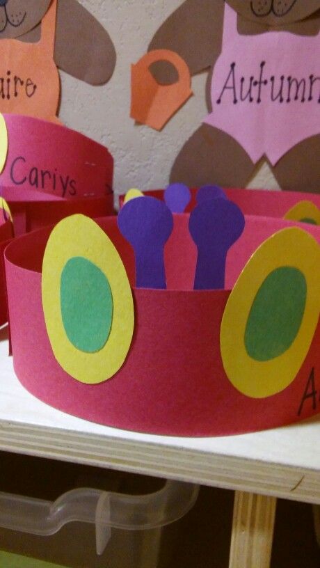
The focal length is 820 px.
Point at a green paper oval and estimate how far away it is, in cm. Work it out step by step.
Pixel: (276, 314)
Edge pixels: (258, 360), (293, 268)
Apparent span = sqrt((293 - 258)^2 + (360 - 268)^2) = 98 px
True span: about 5.1 cm
Distance = focal length * true span / apparent span = 820 * 5.1 / 98 = 42.7 cm
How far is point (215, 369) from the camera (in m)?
0.426
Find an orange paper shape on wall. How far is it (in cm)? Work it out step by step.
Pixel: (156, 94)
Edge pixels: (147, 125), (169, 50)
Apparent span = sqrt((169 - 147)^2 + (125 - 50)^2) = 78 px
True span: about 6.9 cm
Distance = focal length * true span / apparent span = 820 * 6.9 / 78 = 72.5 cm
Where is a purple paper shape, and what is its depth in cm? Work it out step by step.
Pixel: (147, 238)
Edge pixels: (143, 198), (152, 287)
Apparent span = sqrt((152 - 143)^2 + (287 - 198)^2) = 89 px
True span: about 5.8 cm
Distance = focal length * true span / apparent span = 820 * 5.8 / 89 = 53.4 cm
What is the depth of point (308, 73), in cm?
68.4
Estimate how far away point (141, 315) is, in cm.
42.1
